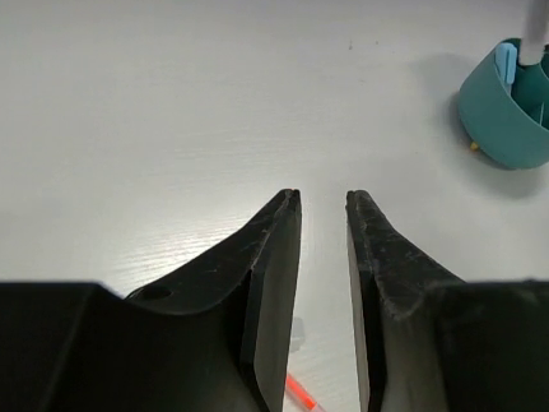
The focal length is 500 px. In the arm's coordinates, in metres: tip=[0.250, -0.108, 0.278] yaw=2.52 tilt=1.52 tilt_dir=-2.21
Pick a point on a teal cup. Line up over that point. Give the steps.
Teal cup: at (525, 124)
Where the gripper would land: (179, 373)
Error right in the image ~ 0.305 m
Error up in the image ~ 0.256 m
Image right, in the arm's axes = (cos(yaw), sin(yaw)) = (cos(2.52), sin(2.52)) = (-0.813, 0.582)
Image up, in the arm's axes = (-sin(yaw), cos(yaw)) = (-0.582, -0.813)
Move = error right * image right + error up * image up = 0.305 * (-0.813, 0.582) + 0.256 * (-0.582, -0.813) = (-0.397, -0.031) m
Target = tip + move = (0.250, -0.108) + (-0.397, -0.031) = (-0.147, -0.139) m
Distance to move = sqrt((-0.397)**2 + (-0.031)**2) = 0.398 m
Lined up before the move (within 0.02 m)? 0.398 >= 0.02, so no
